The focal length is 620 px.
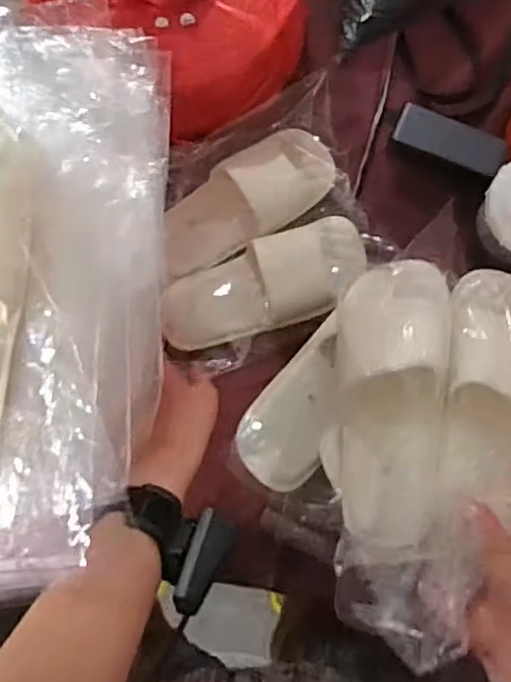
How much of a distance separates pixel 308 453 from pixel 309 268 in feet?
0.66

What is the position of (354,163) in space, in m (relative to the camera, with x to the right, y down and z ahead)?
(0.121, -0.217, 0.725)

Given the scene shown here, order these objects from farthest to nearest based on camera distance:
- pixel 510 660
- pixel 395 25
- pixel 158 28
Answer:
pixel 395 25 > pixel 158 28 > pixel 510 660

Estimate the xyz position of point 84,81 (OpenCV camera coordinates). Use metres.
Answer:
(-0.133, -0.205, 0.482)

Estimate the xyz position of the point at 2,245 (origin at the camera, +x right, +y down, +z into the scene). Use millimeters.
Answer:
(-179, -72, 465)

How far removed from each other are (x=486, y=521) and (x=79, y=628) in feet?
1.02

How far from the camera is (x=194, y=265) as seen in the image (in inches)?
29.42

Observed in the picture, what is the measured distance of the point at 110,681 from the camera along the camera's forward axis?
17.32 inches

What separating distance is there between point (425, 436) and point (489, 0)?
55.2cm

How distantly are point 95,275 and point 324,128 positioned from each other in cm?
35.4

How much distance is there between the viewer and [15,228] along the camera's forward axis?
0.47m

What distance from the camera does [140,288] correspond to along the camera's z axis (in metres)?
0.49

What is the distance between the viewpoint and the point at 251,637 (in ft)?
4.49

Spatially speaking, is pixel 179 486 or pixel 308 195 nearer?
pixel 179 486

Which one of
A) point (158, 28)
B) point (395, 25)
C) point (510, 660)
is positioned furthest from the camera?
point (395, 25)

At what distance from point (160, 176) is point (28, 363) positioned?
170 mm

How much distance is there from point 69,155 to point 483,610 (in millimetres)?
483

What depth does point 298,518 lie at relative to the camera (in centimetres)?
60.7

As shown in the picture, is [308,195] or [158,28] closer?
[158,28]

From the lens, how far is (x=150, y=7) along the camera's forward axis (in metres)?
0.64

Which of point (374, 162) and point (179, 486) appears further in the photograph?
point (374, 162)

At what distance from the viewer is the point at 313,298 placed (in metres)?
0.71

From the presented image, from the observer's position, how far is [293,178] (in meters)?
0.71
